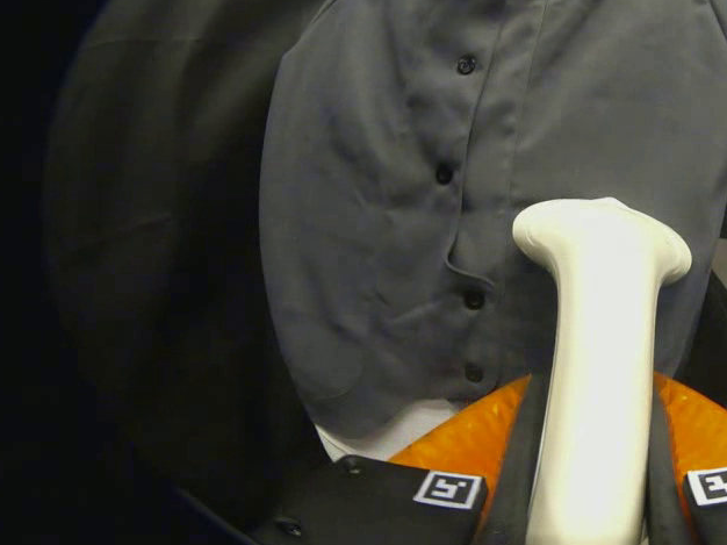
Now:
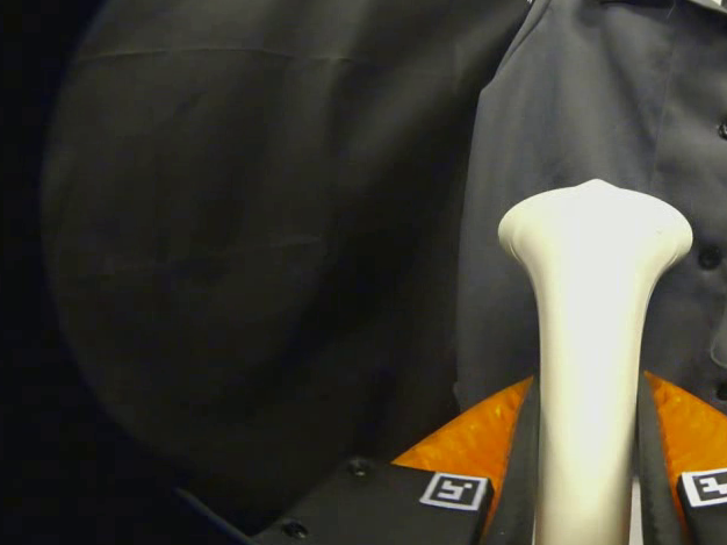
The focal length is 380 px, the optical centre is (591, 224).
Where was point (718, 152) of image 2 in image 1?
[452, 85]
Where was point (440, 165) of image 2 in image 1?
hidden
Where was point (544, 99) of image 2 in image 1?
[329, 57]
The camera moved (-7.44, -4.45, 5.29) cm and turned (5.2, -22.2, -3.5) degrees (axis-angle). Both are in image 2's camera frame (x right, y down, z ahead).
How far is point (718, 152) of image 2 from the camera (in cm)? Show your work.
Same point in image 1: (452, 85)
Lens distortion: too large to triangulate
Depth ≈ 23.5 cm
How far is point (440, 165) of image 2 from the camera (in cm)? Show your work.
Same point in image 1: hidden, so can't triangulate
Depth ≈ 82.6 cm
